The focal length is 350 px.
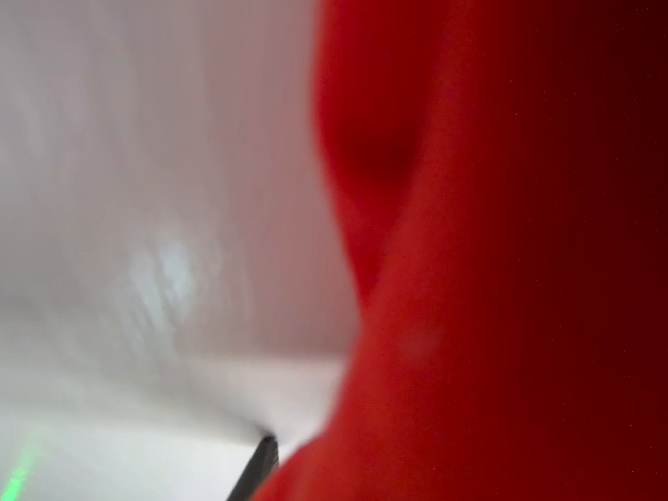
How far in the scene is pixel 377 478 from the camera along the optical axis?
0.07 metres

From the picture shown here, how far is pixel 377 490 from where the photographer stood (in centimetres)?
7.3

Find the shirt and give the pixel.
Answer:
[512,277]

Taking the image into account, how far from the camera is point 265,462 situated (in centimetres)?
8.1

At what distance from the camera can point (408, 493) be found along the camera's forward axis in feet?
0.23
